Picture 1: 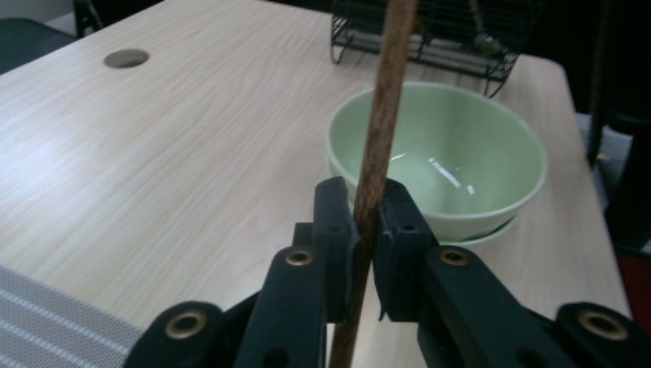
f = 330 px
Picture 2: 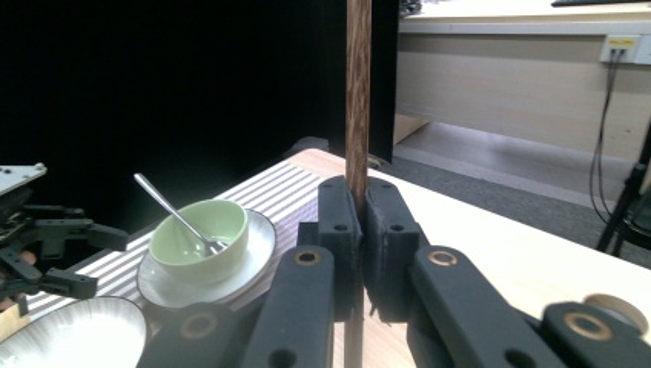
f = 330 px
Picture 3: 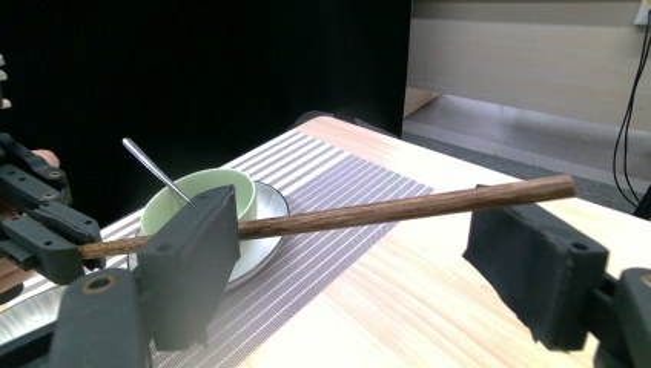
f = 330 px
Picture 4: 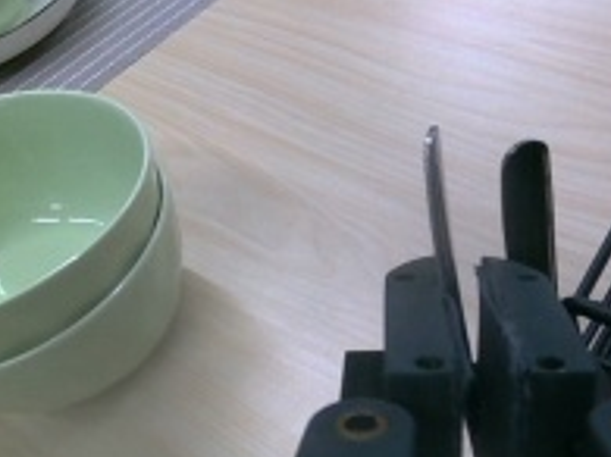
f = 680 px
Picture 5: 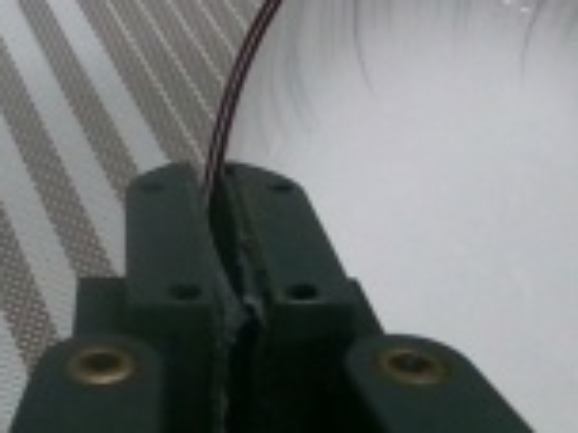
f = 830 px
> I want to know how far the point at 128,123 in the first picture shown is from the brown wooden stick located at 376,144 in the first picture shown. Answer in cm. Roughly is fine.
31 cm
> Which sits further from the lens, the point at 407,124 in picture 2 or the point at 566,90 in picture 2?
the point at 407,124 in picture 2
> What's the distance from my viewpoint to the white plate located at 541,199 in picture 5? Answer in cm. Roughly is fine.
20 cm
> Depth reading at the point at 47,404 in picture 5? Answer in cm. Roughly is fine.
6 cm
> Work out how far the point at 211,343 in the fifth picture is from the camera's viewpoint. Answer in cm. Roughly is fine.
8 cm
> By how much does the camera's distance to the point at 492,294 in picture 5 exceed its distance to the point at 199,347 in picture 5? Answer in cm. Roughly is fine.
11 cm
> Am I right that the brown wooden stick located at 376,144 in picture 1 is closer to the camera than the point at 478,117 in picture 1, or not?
yes
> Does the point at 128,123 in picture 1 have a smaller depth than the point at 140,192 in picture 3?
yes
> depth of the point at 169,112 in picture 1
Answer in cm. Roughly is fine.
33 cm
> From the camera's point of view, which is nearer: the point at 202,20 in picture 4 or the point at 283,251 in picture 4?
the point at 283,251 in picture 4
